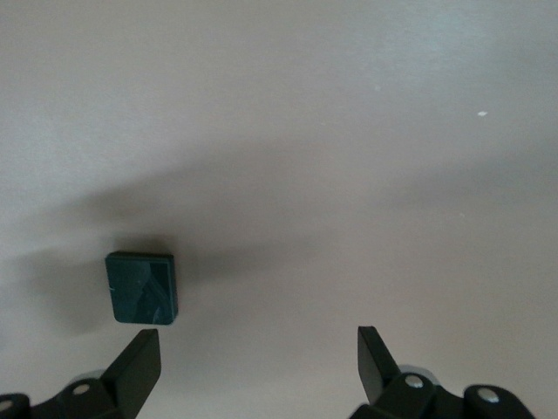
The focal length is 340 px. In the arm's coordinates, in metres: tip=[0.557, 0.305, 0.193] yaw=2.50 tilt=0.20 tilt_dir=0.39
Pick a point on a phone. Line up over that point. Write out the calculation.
Phone: at (141, 288)
Where the gripper would land: (288, 214)
Gap right in the picture ≈ -0.164 m
Gap up in the picture ≈ -0.083 m
Picture right, in the arm's axes = (cos(yaw), sin(yaw)) = (cos(2.50), sin(2.50)) = (-0.801, 0.598)
Picture up, in the arm's axes = (-sin(yaw), cos(yaw)) = (-0.598, -0.801)
Move = gap right × picture right + gap up × picture up = -0.164 × (-0.801, 0.598) + (-0.083) × (-0.598, -0.801) = (0.181, -0.032) m
Goal = tip + move = (0.557, 0.305) + (0.181, -0.032) = (0.738, 0.273) m
Length of the move = √(0.181² + (-0.032)²) = 0.184 m
Lined up before the move (within 0.02 m)? 0.184 ≥ 0.02, so no
